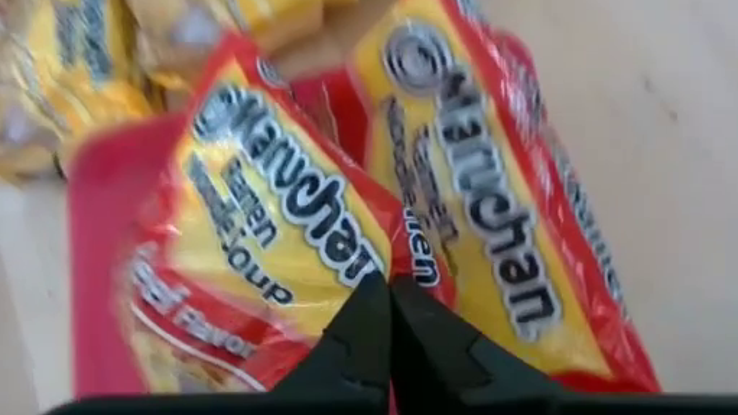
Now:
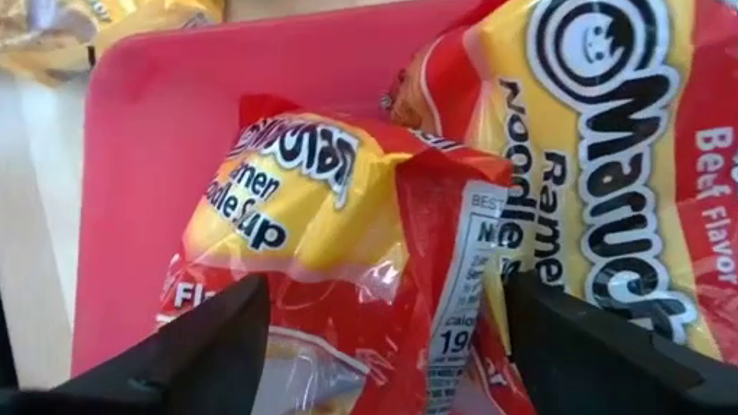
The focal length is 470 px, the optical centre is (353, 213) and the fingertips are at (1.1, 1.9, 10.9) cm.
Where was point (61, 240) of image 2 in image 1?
[29, 320]
